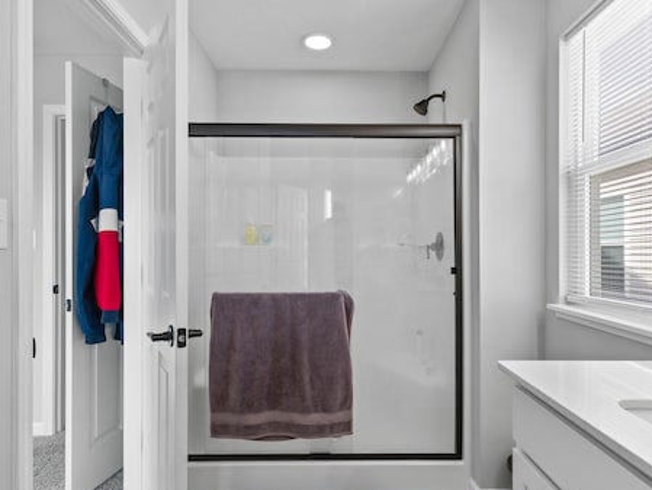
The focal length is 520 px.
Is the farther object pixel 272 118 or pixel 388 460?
pixel 272 118

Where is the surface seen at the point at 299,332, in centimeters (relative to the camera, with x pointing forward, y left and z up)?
(232, 12, -39)

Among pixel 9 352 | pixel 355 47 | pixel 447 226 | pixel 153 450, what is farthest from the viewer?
pixel 355 47

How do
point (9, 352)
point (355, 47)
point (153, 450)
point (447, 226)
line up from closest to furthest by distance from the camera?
point (9, 352), point (153, 450), point (447, 226), point (355, 47)

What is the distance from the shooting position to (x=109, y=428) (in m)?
2.58

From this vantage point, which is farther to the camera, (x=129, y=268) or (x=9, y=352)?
(x=129, y=268)

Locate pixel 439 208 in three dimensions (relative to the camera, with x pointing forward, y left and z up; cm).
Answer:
(245, -54, 17)

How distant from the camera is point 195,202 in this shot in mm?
2460

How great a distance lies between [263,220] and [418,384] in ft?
3.53

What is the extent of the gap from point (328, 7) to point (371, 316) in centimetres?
159

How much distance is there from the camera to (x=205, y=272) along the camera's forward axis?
2392 mm

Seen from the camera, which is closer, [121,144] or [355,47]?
[121,144]

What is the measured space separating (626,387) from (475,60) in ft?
6.03

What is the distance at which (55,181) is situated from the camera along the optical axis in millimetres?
3105

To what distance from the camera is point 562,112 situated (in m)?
2.20

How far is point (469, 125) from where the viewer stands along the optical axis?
244cm

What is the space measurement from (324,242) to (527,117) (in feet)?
3.56

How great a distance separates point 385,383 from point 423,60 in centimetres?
217

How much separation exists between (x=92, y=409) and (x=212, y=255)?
3.01 ft

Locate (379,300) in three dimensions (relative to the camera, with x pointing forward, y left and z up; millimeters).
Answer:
(2449, -257, -263)

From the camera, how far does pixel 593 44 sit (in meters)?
2.02

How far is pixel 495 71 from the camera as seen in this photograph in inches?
91.4

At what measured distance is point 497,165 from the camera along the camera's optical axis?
232cm
